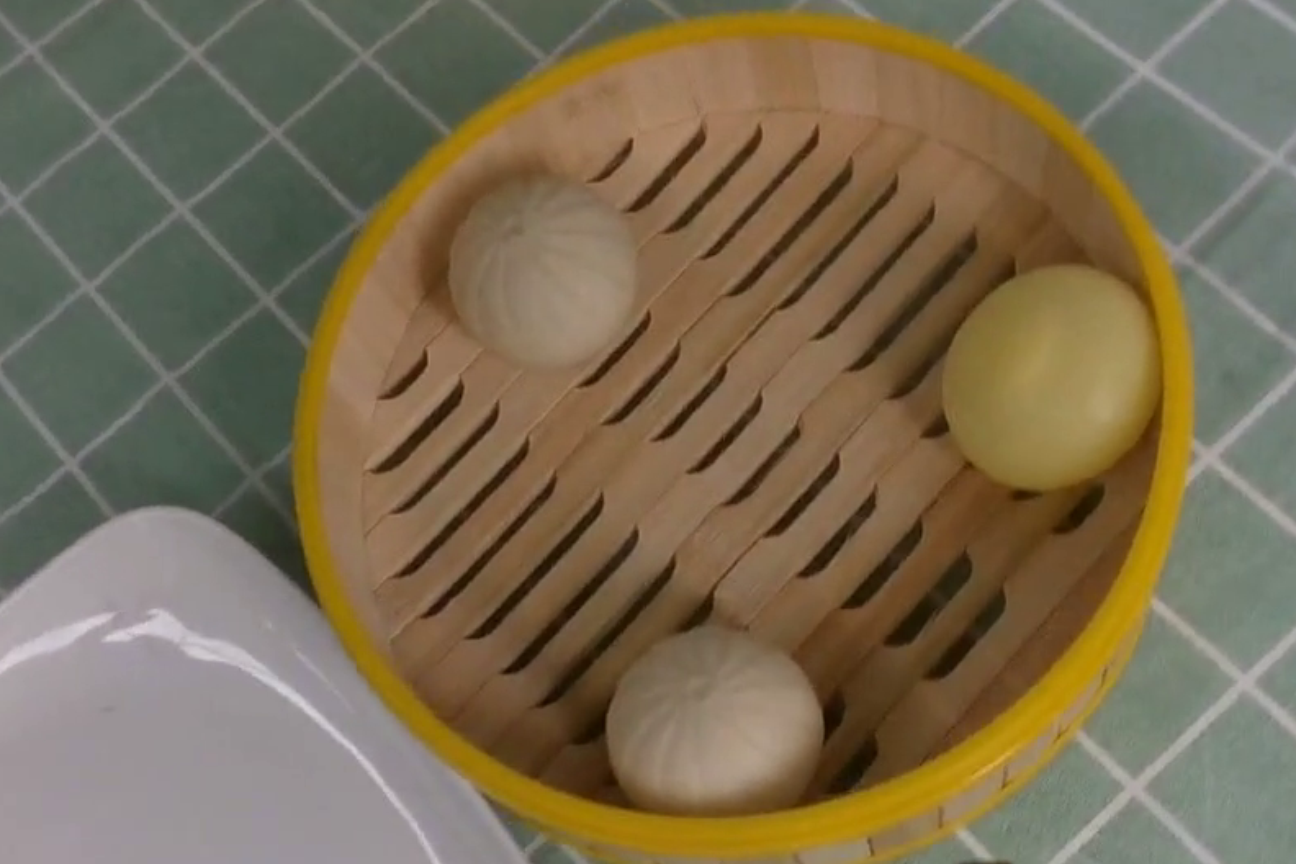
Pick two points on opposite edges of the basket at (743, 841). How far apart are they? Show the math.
Actual size ≈ 22.4 cm
Edge pixels: (442, 754), (1073, 124)
Size in the image = √((1073 - 442)² + (754 - 124)²) = 892 px
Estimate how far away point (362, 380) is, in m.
0.412
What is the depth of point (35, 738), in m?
0.438
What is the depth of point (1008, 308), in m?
0.366
